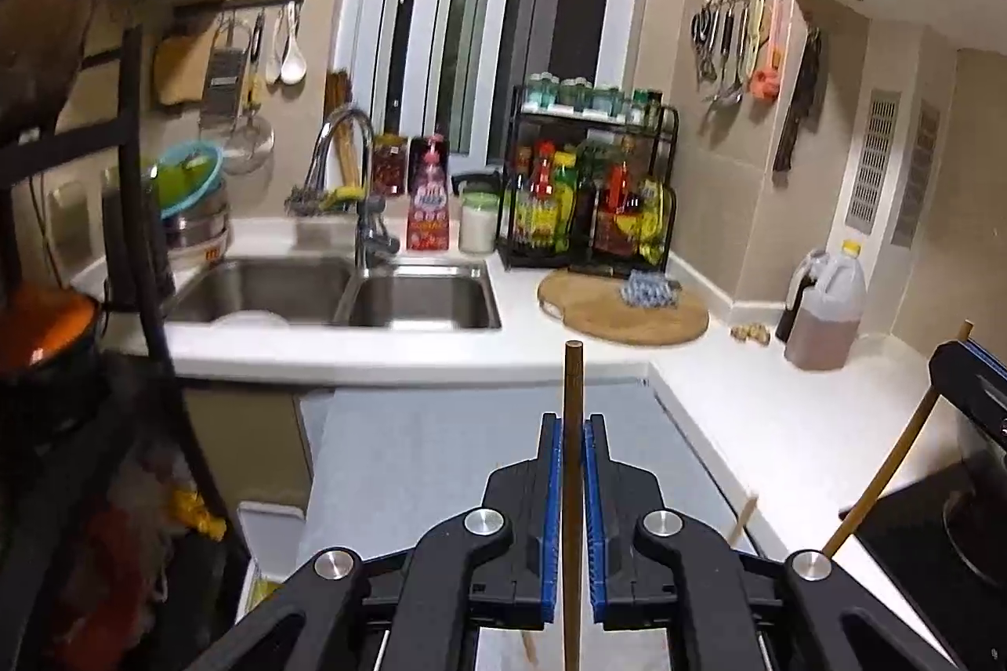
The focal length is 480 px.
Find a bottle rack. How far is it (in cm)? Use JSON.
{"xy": [662, 138], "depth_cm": 115.0}
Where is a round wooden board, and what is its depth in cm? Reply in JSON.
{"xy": [588, 304], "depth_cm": 91.5}
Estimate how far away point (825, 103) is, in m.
0.78
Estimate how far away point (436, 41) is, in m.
1.07
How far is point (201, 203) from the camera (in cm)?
82.1
